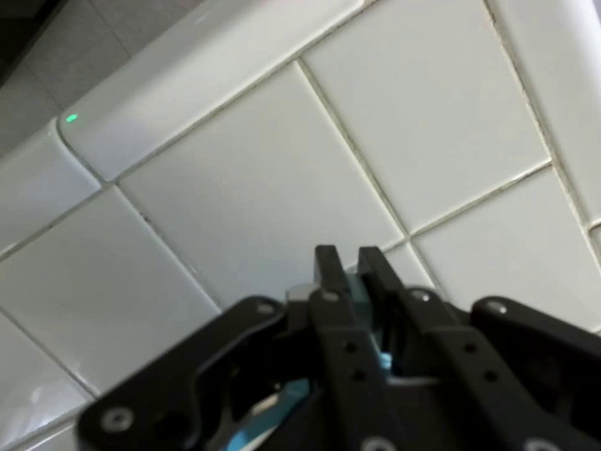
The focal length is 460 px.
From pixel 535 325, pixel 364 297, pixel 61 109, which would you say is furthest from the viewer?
pixel 61 109

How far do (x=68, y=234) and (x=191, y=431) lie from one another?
197mm

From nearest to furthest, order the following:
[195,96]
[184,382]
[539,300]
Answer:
[184,382] → [195,96] → [539,300]

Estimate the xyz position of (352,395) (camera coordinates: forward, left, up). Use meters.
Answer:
(0.083, -0.009, -0.030)

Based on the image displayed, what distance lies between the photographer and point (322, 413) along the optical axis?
0.286 ft

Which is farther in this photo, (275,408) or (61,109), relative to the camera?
(61,109)

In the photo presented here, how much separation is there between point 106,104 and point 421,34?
151 mm

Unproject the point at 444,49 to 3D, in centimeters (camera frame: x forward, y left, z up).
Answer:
(21.4, -6.5, 8.0)

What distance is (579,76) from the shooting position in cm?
22.1

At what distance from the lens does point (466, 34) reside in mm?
212

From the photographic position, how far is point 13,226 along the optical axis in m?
0.242

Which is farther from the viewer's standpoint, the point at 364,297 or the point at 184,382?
the point at 364,297

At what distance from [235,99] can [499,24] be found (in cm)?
12.3

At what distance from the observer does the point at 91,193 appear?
23.5 cm

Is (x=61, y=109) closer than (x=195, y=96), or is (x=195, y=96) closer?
(x=195, y=96)

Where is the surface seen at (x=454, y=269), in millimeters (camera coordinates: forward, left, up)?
(263, -86, -25)

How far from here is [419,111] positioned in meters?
0.226

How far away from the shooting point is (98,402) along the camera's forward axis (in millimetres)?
86

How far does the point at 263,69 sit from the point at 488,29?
102 mm

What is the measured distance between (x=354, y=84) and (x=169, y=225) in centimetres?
12.0

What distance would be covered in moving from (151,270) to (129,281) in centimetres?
1.5

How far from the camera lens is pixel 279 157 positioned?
23.2 cm

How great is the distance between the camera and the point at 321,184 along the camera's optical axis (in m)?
0.239
